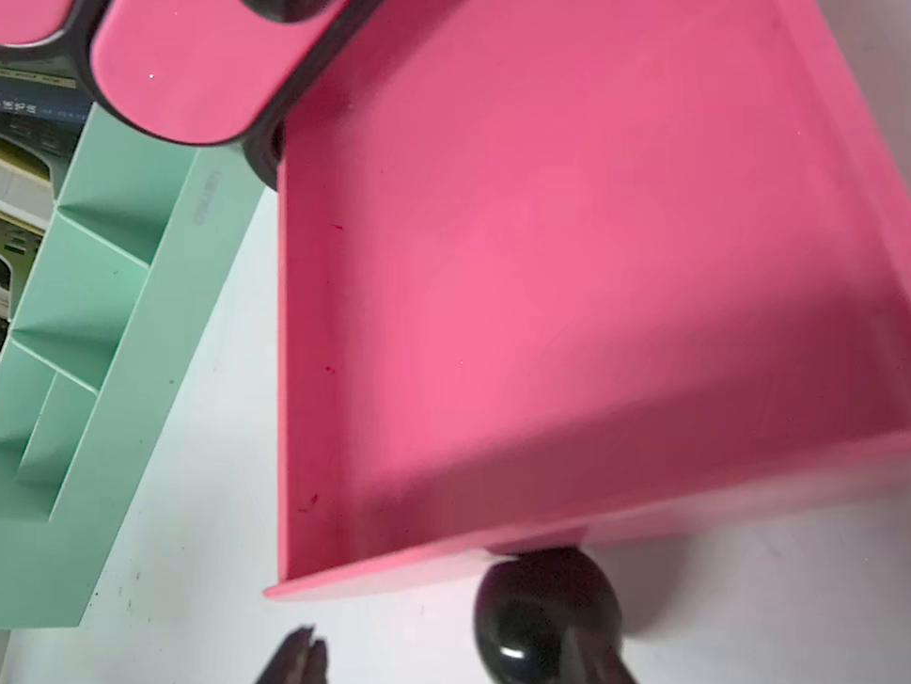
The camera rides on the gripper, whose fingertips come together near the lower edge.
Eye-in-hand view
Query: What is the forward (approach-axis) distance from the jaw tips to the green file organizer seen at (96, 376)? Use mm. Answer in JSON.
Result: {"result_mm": 269}
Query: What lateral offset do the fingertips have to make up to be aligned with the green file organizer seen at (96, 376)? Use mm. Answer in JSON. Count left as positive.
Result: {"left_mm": 210}
